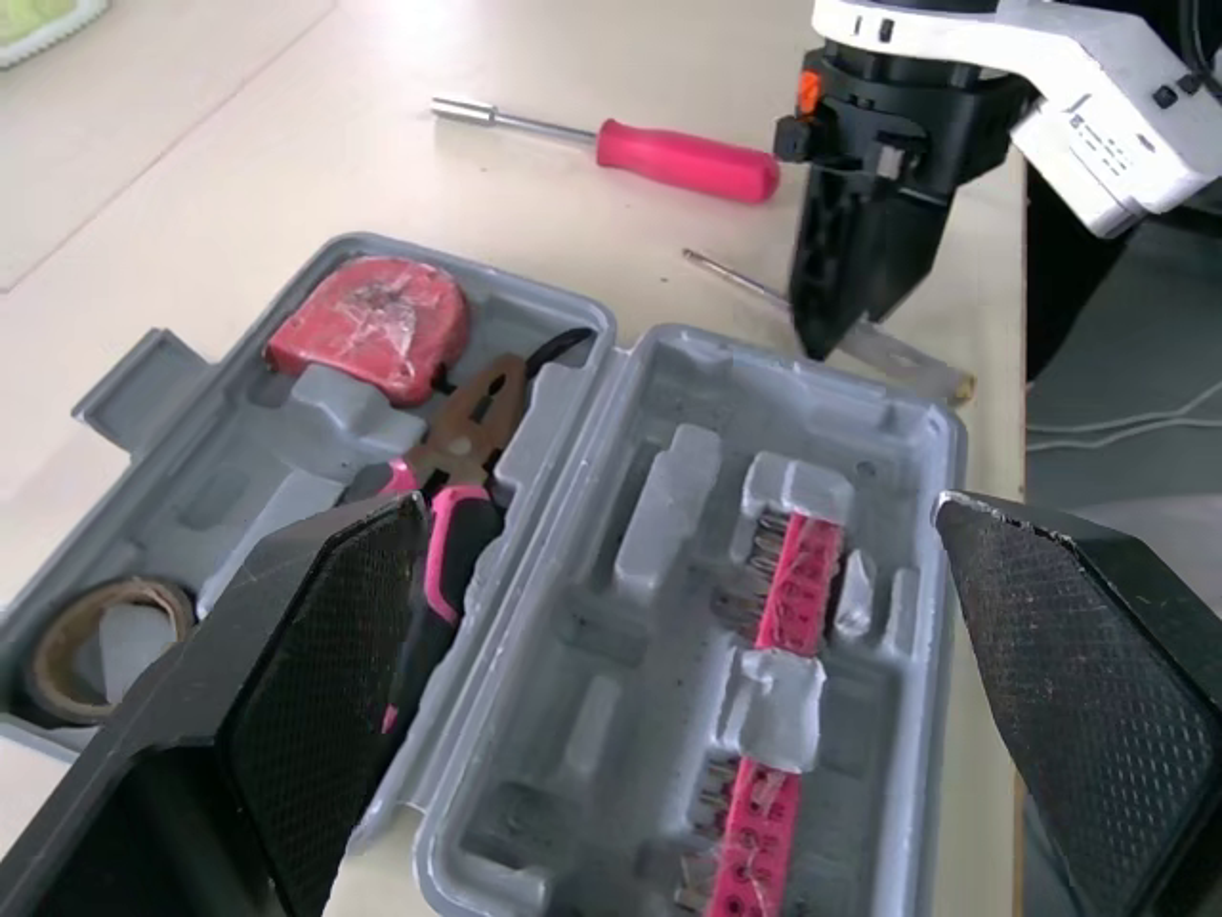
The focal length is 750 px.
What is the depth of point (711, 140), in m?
0.388
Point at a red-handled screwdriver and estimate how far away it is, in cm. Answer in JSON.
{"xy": [676, 157], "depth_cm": 35.4}
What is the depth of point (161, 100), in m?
0.386
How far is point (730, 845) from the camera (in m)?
0.184
